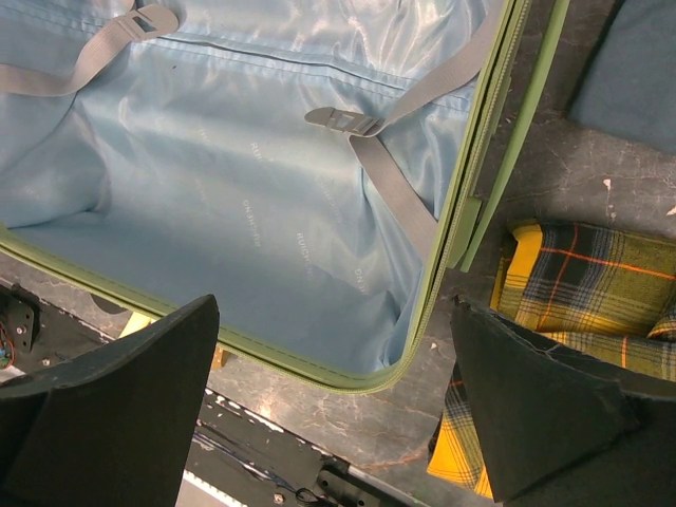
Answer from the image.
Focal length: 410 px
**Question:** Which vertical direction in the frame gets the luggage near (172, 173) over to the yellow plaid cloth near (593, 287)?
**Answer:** down

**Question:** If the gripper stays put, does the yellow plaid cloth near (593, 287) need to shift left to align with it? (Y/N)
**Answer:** Y

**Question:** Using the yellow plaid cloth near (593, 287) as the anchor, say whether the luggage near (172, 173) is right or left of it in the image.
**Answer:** left

